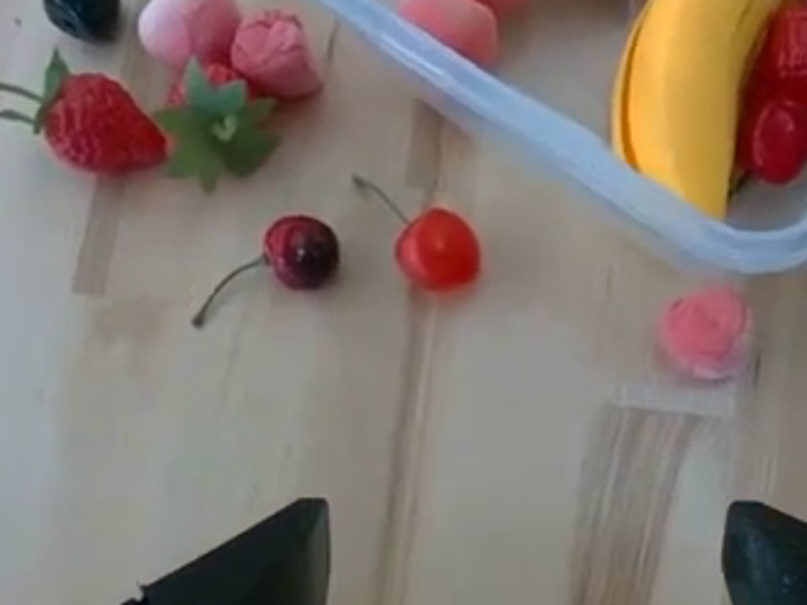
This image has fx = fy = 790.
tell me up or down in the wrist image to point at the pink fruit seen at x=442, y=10 Up.
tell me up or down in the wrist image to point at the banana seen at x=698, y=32 Up.
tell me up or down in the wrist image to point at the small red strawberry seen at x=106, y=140 Up.
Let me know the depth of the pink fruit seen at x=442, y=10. 240 millimeters.
